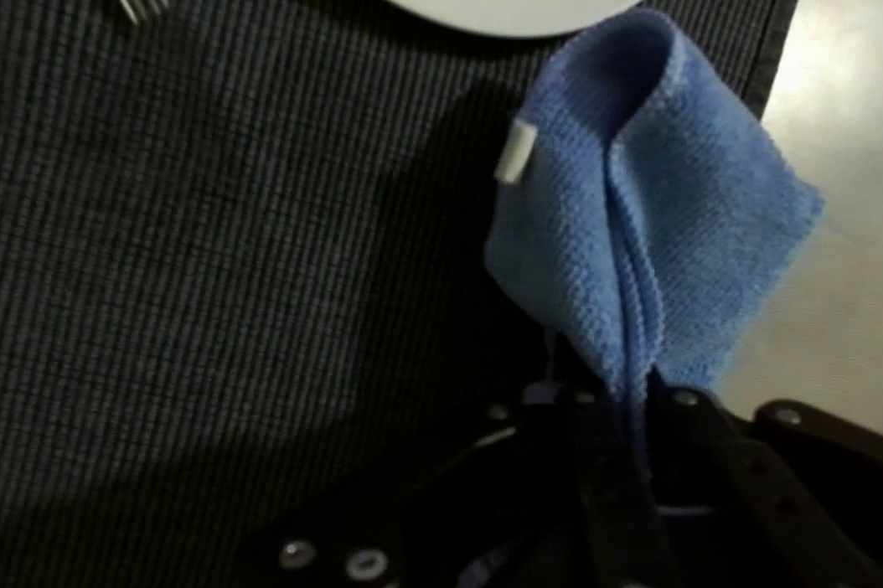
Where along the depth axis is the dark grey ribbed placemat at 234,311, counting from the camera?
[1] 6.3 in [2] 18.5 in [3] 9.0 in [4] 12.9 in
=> [1] 6.3 in
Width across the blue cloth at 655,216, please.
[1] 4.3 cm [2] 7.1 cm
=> [2] 7.1 cm
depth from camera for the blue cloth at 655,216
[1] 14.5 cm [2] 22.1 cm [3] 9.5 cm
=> [1] 14.5 cm
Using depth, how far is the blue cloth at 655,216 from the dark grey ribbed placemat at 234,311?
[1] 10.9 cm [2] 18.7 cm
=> [1] 10.9 cm
